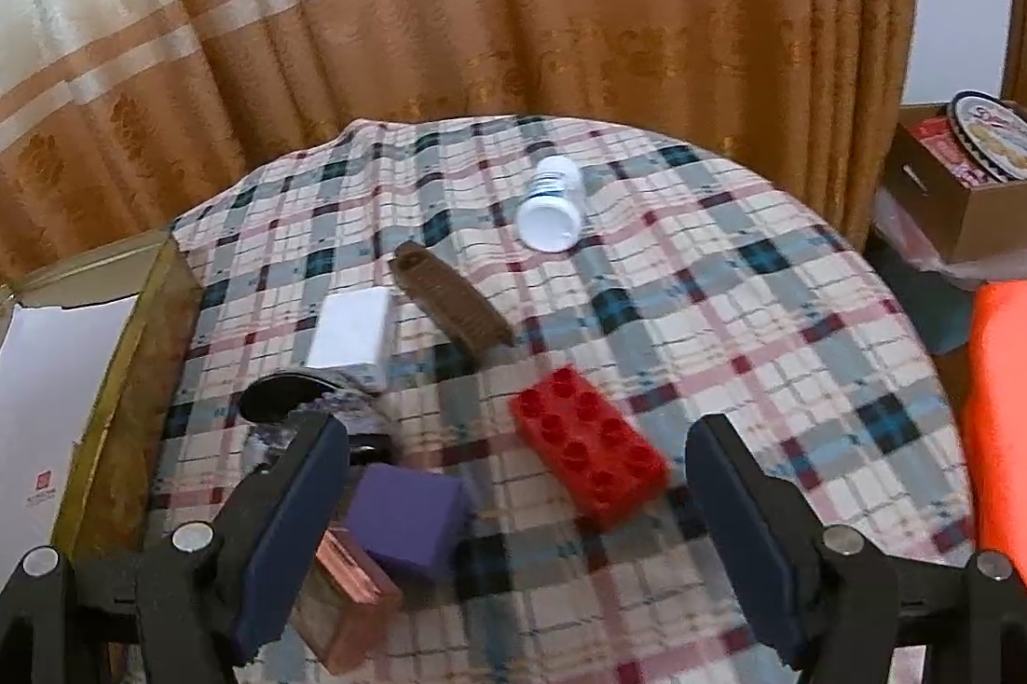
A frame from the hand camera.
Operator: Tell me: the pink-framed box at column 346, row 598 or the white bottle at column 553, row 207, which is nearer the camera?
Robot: the pink-framed box
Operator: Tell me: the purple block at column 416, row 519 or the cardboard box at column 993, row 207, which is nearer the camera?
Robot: the purple block
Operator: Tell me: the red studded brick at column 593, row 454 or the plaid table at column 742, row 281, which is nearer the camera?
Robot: the red studded brick
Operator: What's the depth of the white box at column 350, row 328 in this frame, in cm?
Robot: 27.0 cm
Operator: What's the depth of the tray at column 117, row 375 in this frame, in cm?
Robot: 23.2 cm
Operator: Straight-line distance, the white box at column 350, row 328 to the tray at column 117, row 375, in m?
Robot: 0.126 m
